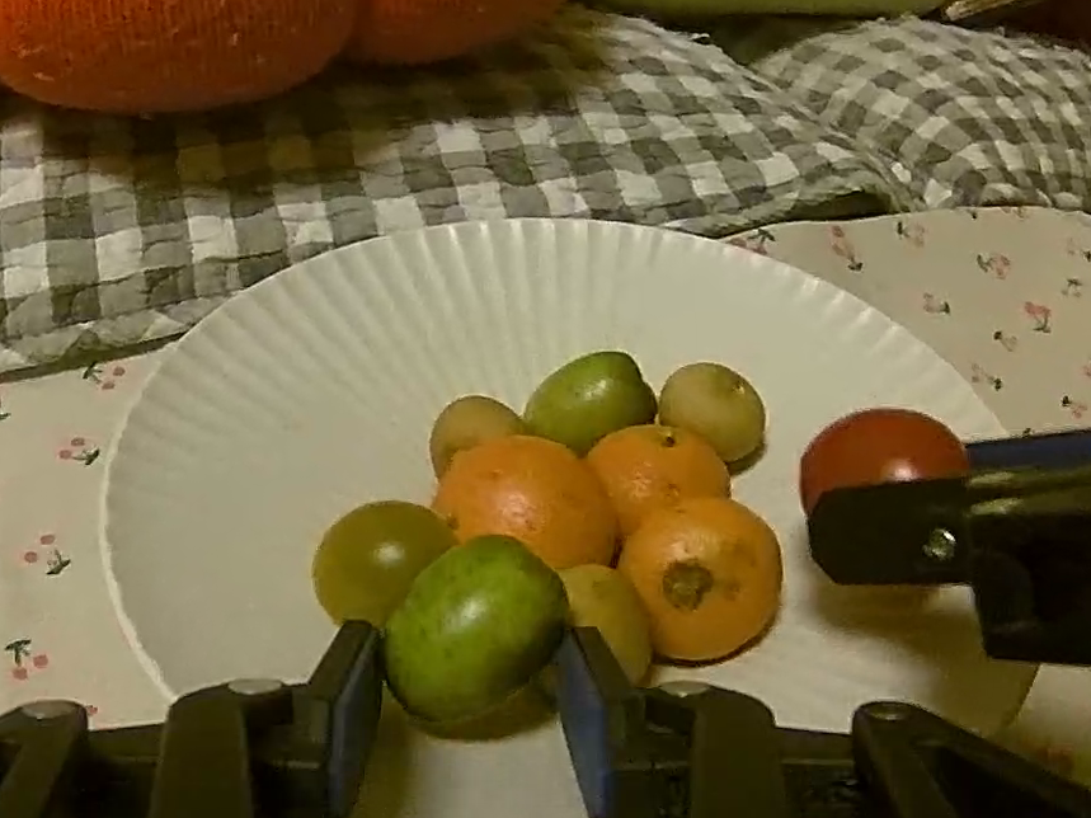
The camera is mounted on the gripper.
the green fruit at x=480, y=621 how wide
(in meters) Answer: 0.032 m
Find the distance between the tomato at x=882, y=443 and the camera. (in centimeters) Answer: 17.3 cm
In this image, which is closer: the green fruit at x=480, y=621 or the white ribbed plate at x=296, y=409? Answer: the green fruit
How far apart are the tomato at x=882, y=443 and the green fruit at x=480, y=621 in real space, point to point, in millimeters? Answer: 88 mm
